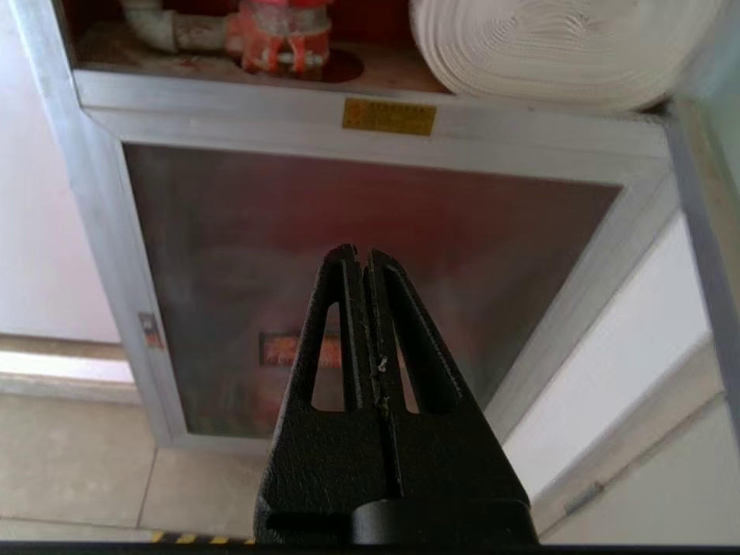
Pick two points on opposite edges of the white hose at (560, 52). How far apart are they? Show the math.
True size: about 25.3 cm
Opposite edges: (421, 52), (695, 52)
Size in the image = 695 - 421 = 274 px
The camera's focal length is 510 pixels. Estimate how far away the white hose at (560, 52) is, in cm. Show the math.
Depth = focal length * true size / size in the image = 510 * 25.3 / 274 = 47.1 cm
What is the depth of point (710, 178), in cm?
38.6
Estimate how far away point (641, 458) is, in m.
0.673
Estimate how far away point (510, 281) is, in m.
0.677
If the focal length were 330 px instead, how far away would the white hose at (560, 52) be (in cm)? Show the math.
Depth = focal length * true size / size in the image = 330 * 25.3 / 274 = 30.5 cm
